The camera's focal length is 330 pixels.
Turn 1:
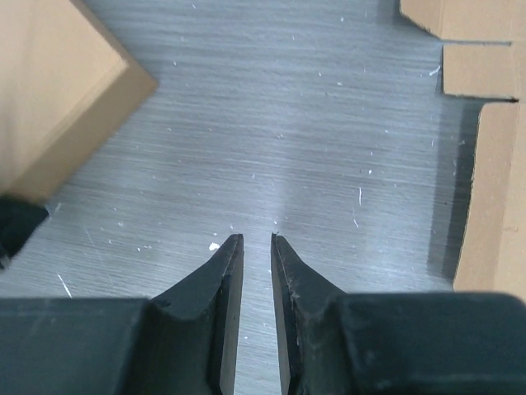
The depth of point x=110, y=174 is 0.35 meters.
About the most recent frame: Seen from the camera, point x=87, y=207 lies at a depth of 0.35 meters.
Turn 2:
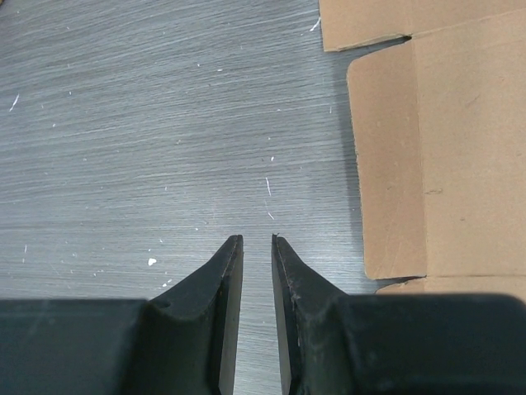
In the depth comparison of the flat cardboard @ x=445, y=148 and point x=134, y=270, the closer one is the flat cardboard @ x=445, y=148.
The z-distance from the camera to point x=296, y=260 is 0.11 meters.
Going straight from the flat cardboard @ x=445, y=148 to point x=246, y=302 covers 0.22 meters.
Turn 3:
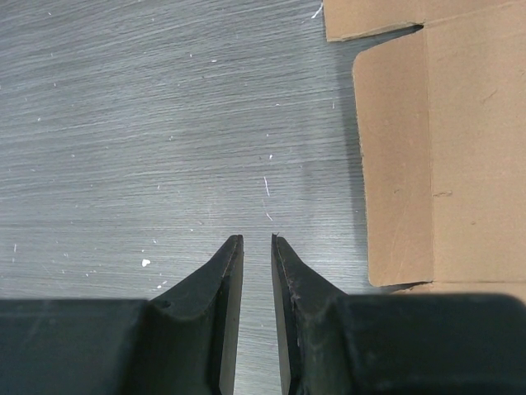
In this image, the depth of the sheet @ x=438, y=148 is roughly 0.22 meters.
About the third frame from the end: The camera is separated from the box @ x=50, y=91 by 0.29 meters.
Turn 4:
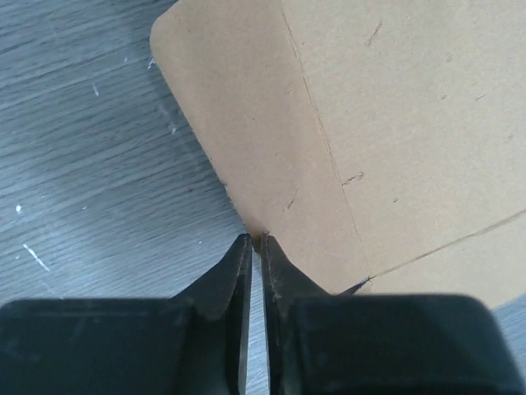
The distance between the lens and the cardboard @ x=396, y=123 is 0.16 meters.
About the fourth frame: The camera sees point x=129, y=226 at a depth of 0.15 meters.
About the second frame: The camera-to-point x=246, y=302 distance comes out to 0.31 meters.
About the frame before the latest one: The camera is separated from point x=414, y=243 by 0.23 meters.
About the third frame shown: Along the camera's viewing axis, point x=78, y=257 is 0.35 meters out.
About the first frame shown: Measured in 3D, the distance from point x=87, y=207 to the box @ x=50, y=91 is 0.12 meters.
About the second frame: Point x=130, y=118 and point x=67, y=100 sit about 0.08 meters from each other.
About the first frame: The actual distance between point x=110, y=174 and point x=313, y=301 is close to 0.33 meters.
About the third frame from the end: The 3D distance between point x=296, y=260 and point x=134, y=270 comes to 0.29 meters.
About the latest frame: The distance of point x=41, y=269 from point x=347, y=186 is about 0.16 meters.
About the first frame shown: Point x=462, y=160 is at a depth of 0.30 meters.
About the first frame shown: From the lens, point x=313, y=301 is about 0.07 meters away.
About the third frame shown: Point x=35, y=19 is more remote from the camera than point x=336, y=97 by 0.06 meters.
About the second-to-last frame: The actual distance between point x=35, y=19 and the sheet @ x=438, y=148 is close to 0.37 meters.
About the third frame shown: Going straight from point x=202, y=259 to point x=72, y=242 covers 0.16 meters.
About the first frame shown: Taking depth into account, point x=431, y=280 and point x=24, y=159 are 0.40 meters apart.
